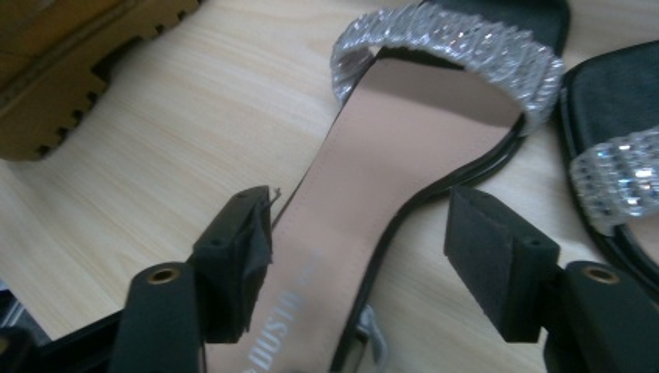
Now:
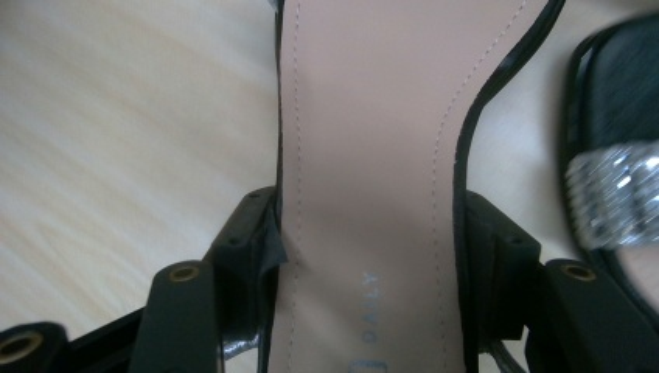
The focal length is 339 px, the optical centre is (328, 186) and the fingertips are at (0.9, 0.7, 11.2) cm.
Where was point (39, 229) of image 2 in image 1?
[116, 259]
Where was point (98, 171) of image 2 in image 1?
[174, 207]
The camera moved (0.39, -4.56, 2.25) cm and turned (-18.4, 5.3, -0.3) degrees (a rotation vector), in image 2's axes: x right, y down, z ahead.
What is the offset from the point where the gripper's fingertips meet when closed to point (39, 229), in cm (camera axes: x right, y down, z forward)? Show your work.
Match in image 1: (116, 259)
Lens distortion: small
Corrected for the turn = (116, 259) rotated by (18.4, -5.3, 0.3) degrees = (74, 149)
Shift in y = 149 - 229 = -80 px
Pixels from centre = 149 - 186 = -37 px
Depth = (focal length * move down - pixels from centre * move ahead) / shift = (339 * (-4.56) - (-37) * 2.25) / (-80) = (-1545.84 - (-83.25)) / (-80) = -1462.59 / (-80) = 18.3 cm
Right of the camera: about -15.8 cm
Down from the camera: about 2.4 cm
From the fingertips = (right, down, depth) - fingertips = (-15.8, 2.4, 18.3) - (0.9, 0.7, 11.2) = (-16.7, 1.7, 7.1) cm
Between the fingers? no
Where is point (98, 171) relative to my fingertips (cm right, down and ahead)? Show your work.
Match in image 1: (174, 207)
Lens distortion: small
Corrected for the turn = (174, 207) rotated by (18.4, -5.3, 0.3) degrees = (128, 93)
Shift in y = 93 - 171 = -78 px
Pixels from centre = 93 - 186 = -93 px
Depth = (focal length * move down - pixels from centre * move ahead) / shift = (339 * (-4.56) - (-93) * 2.25) / (-78) = (-1545.84 - (-209.25)) / (-78) = -1336.59 / (-78) = 17.1 cm
Right of the camera = (x - centre x) * depth / focal length = (98 - 328) * 17.1 / 339 = -11.6 cm
Down from the camera = (y - centre y) * depth / focal length = (171 - 186) * 17.1 / 339 = -0.8 cm
From the fingertips = (right, down, depth) - fingertips = (-11.6, -0.8, 17.1) - (0.9, 0.7, 11.2) = (-12.5, -1.5, 5.9) cm
Between the fingers? no
